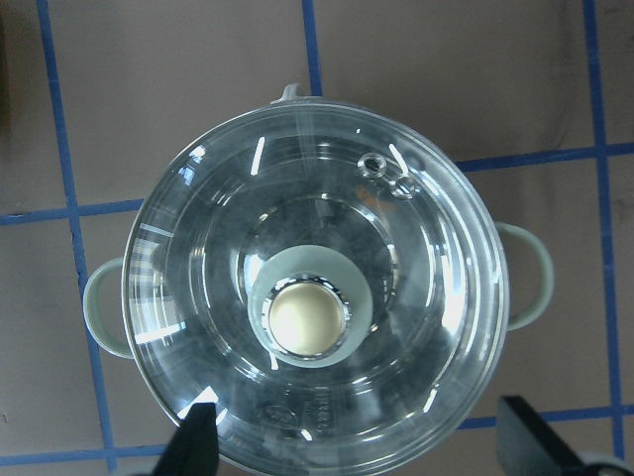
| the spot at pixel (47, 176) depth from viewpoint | 436 mm |
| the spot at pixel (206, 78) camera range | 422 mm |
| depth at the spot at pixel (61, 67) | 427 mm |
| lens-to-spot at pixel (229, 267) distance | 324 mm |
